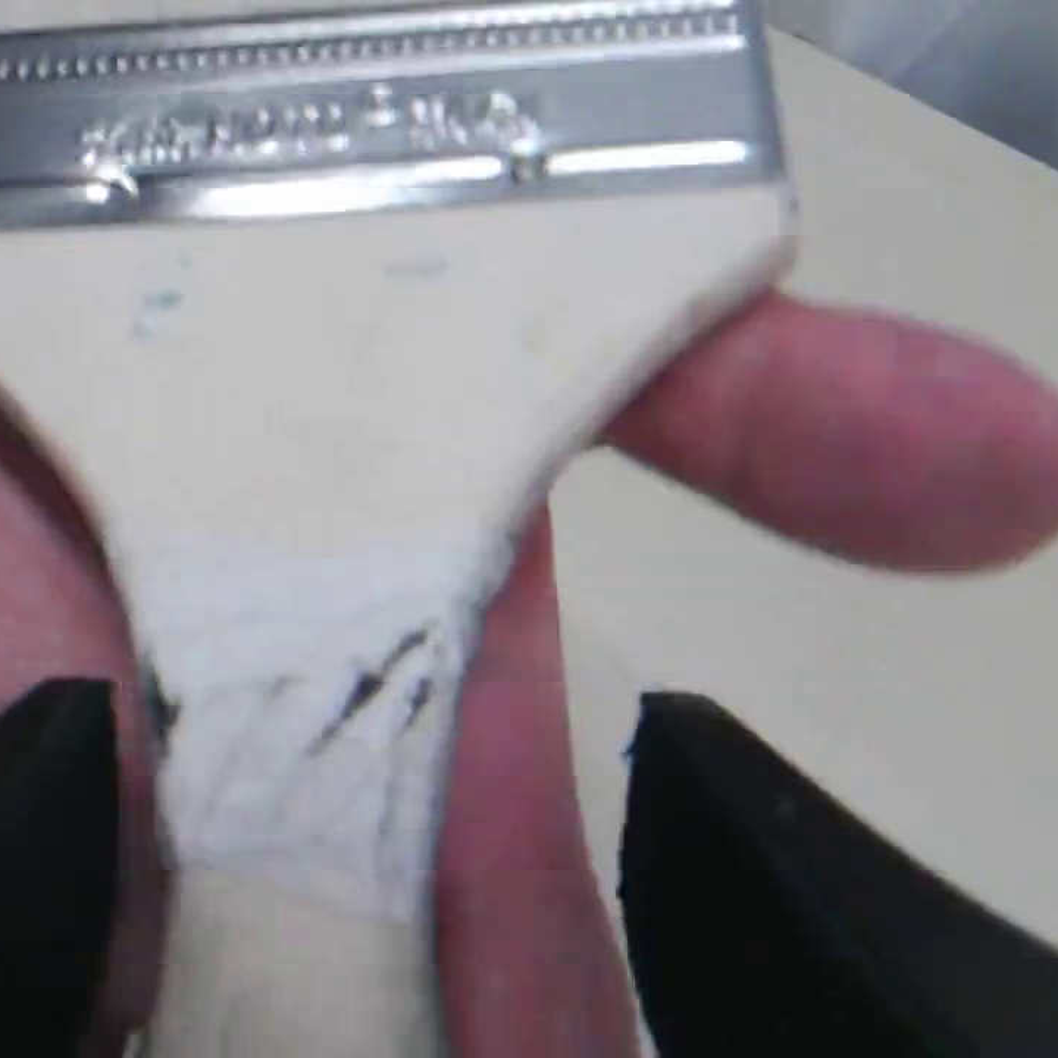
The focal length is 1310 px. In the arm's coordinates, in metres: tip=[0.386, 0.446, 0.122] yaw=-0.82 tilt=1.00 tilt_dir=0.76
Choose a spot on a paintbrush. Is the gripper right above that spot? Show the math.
Paintbrush: at (315, 366)
Spot straight below the gripper: (371, 785)
Error right in the image ≈ -0.005 m
Error up in the image ≈ 0.028 m
Image right, in the arm's axes = (cos(yaw), sin(yaw)) = (cos(-0.82), sin(-0.82)) = (0.682, -0.731)
Image up, in the arm's axes = (-sin(yaw), cos(yaw)) = (0.731, 0.682)
Move = error right · image right + error up · image up = -0.005 · (0.682, -0.731) + 0.028 · (0.731, 0.682) = (0.017, 0.023) m
Goal = tip + move = (0.386, 0.446) + (0.017, 0.023) = (0.403, 0.469) m
Distance to move = √(0.017² + 0.023²) = 0.029 m
Lined up (within 0.02 m)? 0.029 ≥ 0.02, so no
